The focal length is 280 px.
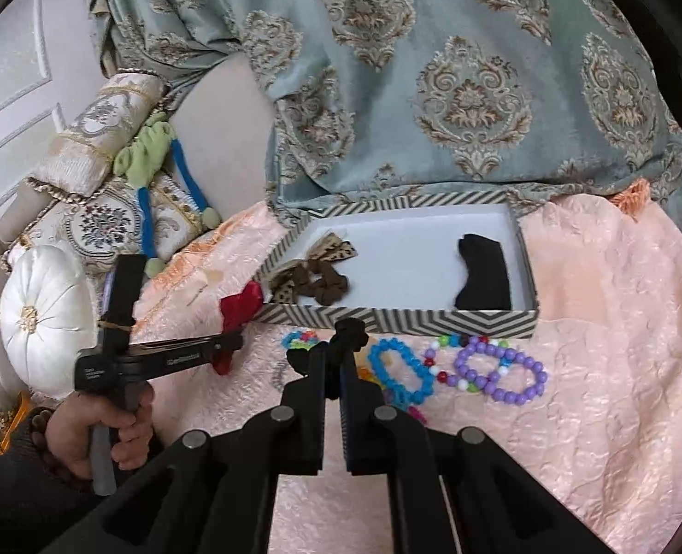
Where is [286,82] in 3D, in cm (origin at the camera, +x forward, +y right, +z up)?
(48.6, -10.9, 41.1)

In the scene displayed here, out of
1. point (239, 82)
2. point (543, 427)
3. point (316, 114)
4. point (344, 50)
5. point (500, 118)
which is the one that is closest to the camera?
point (543, 427)

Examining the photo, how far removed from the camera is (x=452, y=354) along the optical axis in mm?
229

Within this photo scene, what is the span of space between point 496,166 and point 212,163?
784 mm

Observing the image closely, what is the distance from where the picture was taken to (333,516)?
137 millimetres

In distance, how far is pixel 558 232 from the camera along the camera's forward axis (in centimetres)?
29.6

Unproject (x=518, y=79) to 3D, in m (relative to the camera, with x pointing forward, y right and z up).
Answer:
(0.304, 0.288, 0.317)

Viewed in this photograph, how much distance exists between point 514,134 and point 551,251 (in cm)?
21.4

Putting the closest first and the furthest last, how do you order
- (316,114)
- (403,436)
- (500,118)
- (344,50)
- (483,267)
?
(403,436)
(483,267)
(500,118)
(344,50)
(316,114)

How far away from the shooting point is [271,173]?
0.61 meters

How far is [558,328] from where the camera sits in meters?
0.20

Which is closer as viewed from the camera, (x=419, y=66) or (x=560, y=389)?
(x=560, y=389)

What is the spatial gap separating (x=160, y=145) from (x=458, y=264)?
1.02m

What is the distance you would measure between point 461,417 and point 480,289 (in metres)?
0.12

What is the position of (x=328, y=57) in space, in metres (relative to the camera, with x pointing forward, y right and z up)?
(0.467, -0.021, 0.465)

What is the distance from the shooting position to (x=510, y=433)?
0.15 metres

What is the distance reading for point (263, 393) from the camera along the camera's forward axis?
25.5 centimetres

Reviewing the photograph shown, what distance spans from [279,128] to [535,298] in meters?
0.58

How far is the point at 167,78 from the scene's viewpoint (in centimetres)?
76.1

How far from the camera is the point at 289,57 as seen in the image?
0.48 meters

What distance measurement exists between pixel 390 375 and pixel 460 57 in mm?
493

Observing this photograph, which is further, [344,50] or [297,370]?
[344,50]
